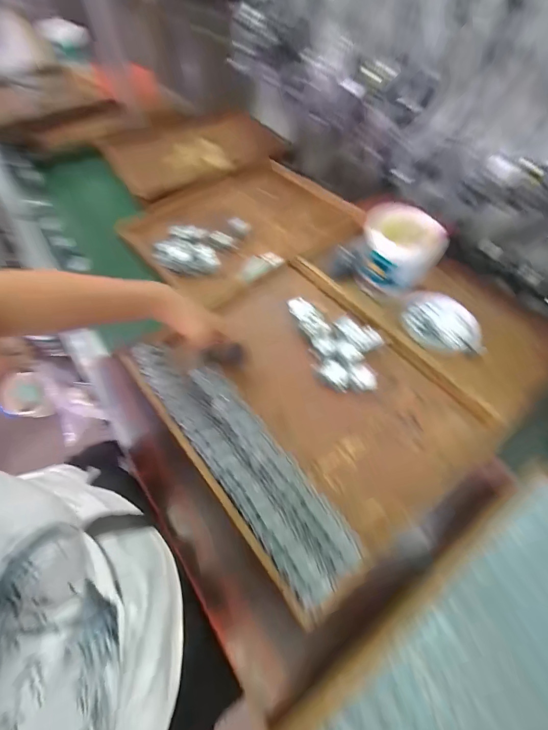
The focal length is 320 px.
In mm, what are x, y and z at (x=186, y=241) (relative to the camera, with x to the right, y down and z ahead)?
(-214, -303, 788)

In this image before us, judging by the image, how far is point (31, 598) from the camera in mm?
200

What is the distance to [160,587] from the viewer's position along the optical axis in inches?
14.49

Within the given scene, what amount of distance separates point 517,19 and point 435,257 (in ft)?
1.062

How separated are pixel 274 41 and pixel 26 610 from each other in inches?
34.71

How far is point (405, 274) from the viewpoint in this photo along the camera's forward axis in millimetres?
599

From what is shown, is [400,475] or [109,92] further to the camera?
[109,92]

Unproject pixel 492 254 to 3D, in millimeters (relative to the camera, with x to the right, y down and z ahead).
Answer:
(681, -346, 1003)

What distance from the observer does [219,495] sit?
1.598ft

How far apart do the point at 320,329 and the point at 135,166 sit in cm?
101.7

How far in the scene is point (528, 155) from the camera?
472 millimetres

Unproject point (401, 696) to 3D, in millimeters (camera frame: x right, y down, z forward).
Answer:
(136, 352, 341)

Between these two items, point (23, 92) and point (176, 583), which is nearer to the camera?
point (176, 583)

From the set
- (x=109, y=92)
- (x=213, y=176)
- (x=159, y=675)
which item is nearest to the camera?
(x=159, y=675)

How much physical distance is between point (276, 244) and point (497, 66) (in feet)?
1.592

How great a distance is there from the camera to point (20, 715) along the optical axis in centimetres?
17.4

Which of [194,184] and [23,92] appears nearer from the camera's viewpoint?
[194,184]

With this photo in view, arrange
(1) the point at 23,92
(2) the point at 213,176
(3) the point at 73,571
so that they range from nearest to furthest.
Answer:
(3) the point at 73,571 → (2) the point at 213,176 → (1) the point at 23,92

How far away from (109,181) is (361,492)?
124.4 cm

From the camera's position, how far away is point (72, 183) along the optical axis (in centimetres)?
108.7

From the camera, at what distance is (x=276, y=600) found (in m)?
0.797

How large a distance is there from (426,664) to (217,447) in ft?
1.143

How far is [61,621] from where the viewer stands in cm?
21.4
